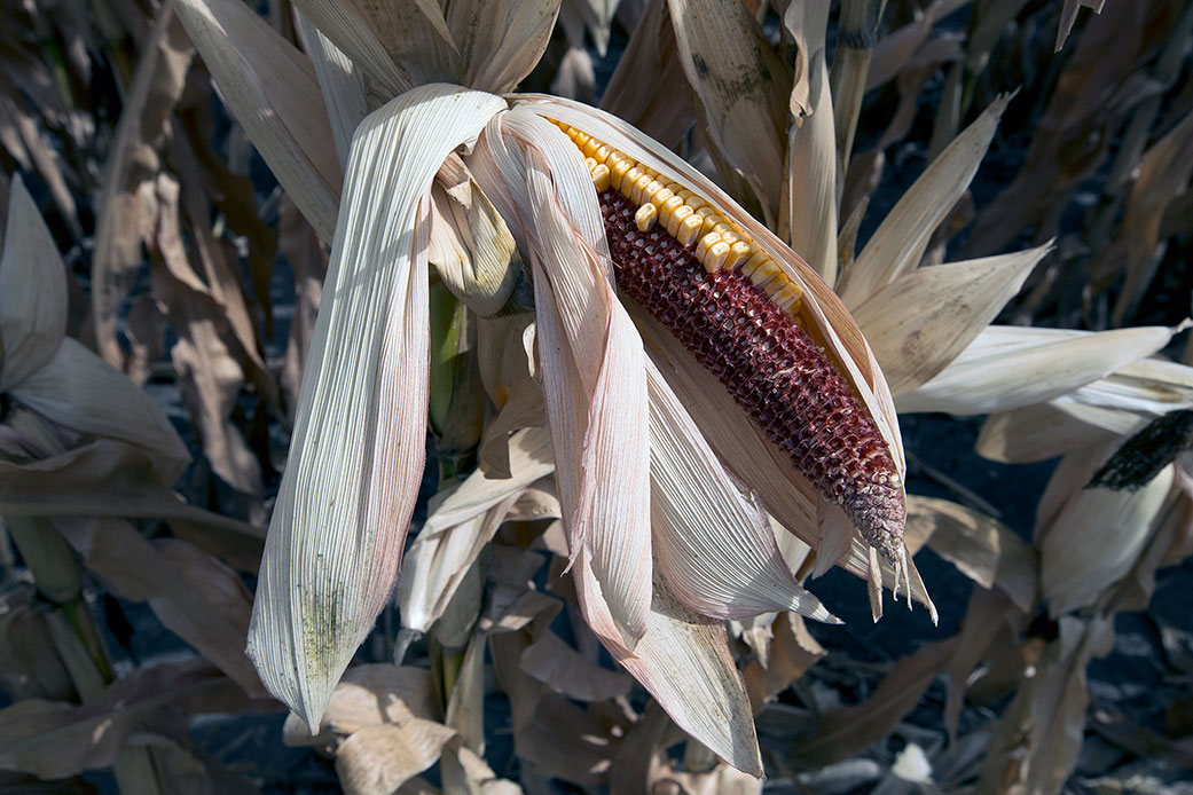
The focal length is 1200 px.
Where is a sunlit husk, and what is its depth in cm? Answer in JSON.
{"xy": [358, 406], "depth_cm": 37.8}
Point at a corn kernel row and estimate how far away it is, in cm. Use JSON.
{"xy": [684, 218], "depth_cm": 39.3}
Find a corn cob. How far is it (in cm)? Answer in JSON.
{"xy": [747, 335], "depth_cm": 39.2}
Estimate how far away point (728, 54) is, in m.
0.467
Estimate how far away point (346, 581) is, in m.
0.379
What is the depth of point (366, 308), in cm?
37.9
